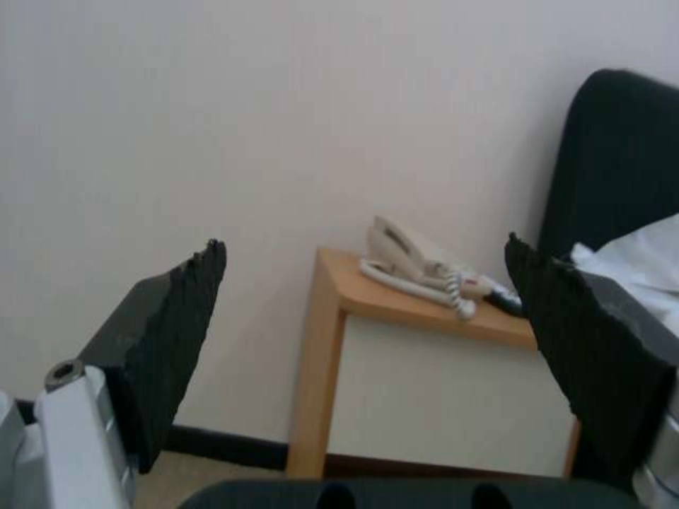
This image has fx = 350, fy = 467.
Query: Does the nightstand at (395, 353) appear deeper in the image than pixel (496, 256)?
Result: no
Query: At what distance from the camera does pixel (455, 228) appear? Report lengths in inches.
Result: 31.3 in.
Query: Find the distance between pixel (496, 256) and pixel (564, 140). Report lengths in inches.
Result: ~9.1 in
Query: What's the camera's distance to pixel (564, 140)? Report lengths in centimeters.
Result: About 73.2 cm from the camera.
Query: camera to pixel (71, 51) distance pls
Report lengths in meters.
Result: I'd estimate 0.660 m.
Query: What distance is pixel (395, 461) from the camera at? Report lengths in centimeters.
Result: Roughly 46.9 cm.
